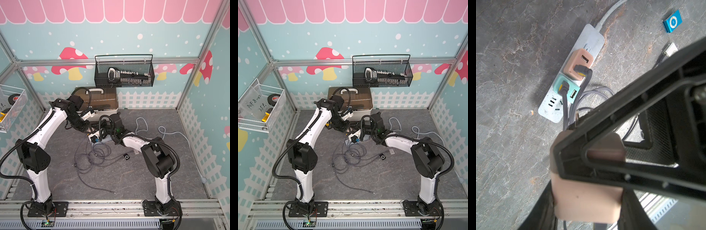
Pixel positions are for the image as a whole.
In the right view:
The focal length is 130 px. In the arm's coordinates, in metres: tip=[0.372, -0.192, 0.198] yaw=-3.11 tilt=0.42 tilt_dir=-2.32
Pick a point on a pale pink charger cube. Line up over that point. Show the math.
Pale pink charger cube: at (585, 199)
Going straight down, the gripper lands at: (586, 184)
Offset right in the image: about -0.007 m
Offset up in the image: about 0.007 m (measured parallel to the ground, though from here the point appears below the landing spot)
Image right, in the arm's axes = (cos(yaw), sin(yaw)) = (cos(-3.11), sin(-3.11)) = (-1.000, -0.032)
Image up, in the arm's axes = (-sin(yaw), cos(yaw)) = (0.032, -1.000)
Move = offset right * image right + offset up * image up = -0.007 * (-1.000, -0.032) + 0.007 * (0.032, -1.000) = (0.007, -0.007) m
New position = tip + move = (0.372, -0.192) + (0.007, -0.007) = (0.379, -0.199) m
Length of the move = sqrt(0.007^2 + (-0.007)^2) = 0.010 m
Already lined up (within 0.02 m)? 0.010 < 0.02, so yes
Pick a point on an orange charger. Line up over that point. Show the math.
Orange charger: at (573, 57)
Going straight down, the gripper lands at: (586, 184)
Offset right in the image: about 0.016 m (measured parallel to the ground, though from here the point appears left of the landing spot)
Offset up in the image: about 0.107 m
Image right, in the arm's axes = (cos(yaw), sin(yaw)) = (cos(-3.11), sin(-3.11)) = (-1.000, -0.032)
Image up, in the arm's axes = (-sin(yaw), cos(yaw)) = (0.032, -1.000)
Move = offset right * image right + offset up * image up = 0.016 * (-1.000, -0.032) + 0.107 * (0.032, -1.000) = (-0.013, -0.108) m
New position = tip + move = (0.372, -0.192) + (-0.013, -0.108) = (0.359, -0.300) m
Length of the move = sqrt((-0.013)^2 + (-0.108)^2) = 0.109 m
Already lined up (within 0.02 m)? 0.109 >= 0.02, so no
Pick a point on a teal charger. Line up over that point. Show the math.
Teal charger: at (557, 80)
Going straight down, the gripper lands at: (586, 184)
Offset right in the image: about -0.008 m
Offset up in the image: about 0.075 m
Image right, in the arm's axes = (cos(yaw), sin(yaw)) = (cos(-3.11), sin(-3.11)) = (-1.000, -0.032)
Image up, in the arm's axes = (-sin(yaw), cos(yaw)) = (0.032, -1.000)
Move = offset right * image right + offset up * image up = -0.008 * (-1.000, -0.032) + 0.075 * (0.032, -1.000) = (0.010, -0.075) m
New position = tip + move = (0.372, -0.192) + (0.010, -0.075) = (0.382, -0.267) m
Length of the move = sqrt(0.010^2 + (-0.075)^2) = 0.076 m
Already lined up (within 0.02 m)? 0.076 >= 0.02, so no
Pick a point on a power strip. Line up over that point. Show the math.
Power strip: at (594, 37)
Going straight down, the gripper lands at: (586, 184)
Offset right in the image: about 0.064 m
Offset up in the image: about 0.149 m
Image right, in the arm's axes = (cos(yaw), sin(yaw)) = (cos(-3.11), sin(-3.11)) = (-1.000, -0.032)
Image up, in the arm's axes = (-sin(yaw), cos(yaw)) = (0.032, -1.000)
Move = offset right * image right + offset up * image up = 0.064 * (-1.000, -0.032) + 0.149 * (0.032, -1.000) = (-0.059, -0.151) m
New position = tip + move = (0.372, -0.192) + (-0.059, -0.151) = (0.313, -0.343) m
Length of the move = sqrt((-0.059)^2 + (-0.151)^2) = 0.162 m
Already lined up (within 0.02 m)? 0.162 >= 0.02, so no
